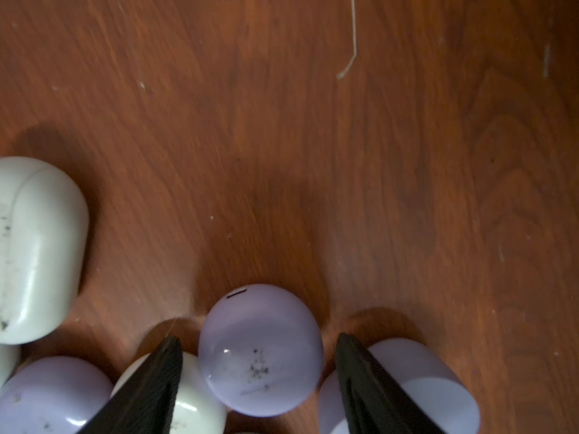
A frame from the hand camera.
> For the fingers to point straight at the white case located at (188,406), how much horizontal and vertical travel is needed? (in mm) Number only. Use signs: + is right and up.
-29, -16
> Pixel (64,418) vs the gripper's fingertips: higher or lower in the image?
lower
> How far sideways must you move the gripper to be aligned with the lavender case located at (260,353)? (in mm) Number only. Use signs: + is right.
-1
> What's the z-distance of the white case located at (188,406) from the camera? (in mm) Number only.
93
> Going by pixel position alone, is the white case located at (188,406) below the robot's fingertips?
yes
